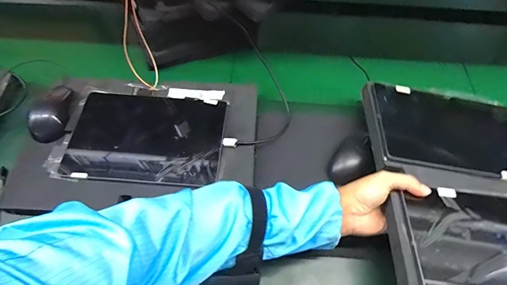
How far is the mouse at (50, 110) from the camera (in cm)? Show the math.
Endpoints: (51, 88), (51, 142)
Physical size ≈ 9.2 cm
Size in pixels = 142 − 88 = 54 px
Focal length ≈ 330 px
Depth = focal length × physical size / size in pixels = 330 × 9.2 / 54 = 56.2 cm
